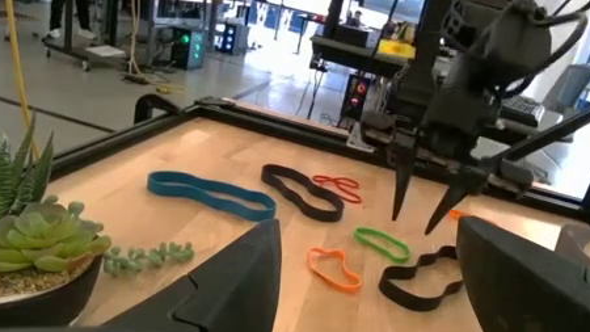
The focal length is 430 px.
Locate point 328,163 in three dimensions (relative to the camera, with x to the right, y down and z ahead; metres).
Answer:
(0.057, -0.005, 0.710)

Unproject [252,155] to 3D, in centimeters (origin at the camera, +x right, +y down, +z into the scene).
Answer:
(-6.5, -1.7, 67.1)

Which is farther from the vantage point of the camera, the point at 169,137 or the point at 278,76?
the point at 278,76

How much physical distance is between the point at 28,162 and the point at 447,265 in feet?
1.348

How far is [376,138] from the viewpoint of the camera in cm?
45.6

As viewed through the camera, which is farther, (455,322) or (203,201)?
(203,201)

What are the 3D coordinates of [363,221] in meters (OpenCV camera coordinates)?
(0.088, 0.070, 0.535)

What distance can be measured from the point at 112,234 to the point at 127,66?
15.096 feet

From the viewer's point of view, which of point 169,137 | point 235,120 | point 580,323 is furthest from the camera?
point 235,120

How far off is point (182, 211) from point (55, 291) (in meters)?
0.224

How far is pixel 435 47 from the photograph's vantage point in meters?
0.653

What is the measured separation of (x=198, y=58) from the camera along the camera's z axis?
5.161 m

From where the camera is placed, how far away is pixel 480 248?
0.089m

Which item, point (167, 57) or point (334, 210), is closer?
point (334, 210)

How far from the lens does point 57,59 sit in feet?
14.808

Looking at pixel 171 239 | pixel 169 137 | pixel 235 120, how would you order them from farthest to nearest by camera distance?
1. pixel 235 120
2. pixel 169 137
3. pixel 171 239

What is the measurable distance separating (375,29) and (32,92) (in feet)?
10.101

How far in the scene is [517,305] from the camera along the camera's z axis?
0.075 metres

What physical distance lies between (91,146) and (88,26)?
4994 mm

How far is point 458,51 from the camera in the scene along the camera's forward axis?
0.473m

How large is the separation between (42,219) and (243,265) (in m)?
0.241

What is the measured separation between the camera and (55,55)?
4.605 m

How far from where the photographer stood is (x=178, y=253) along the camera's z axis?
39.1 centimetres
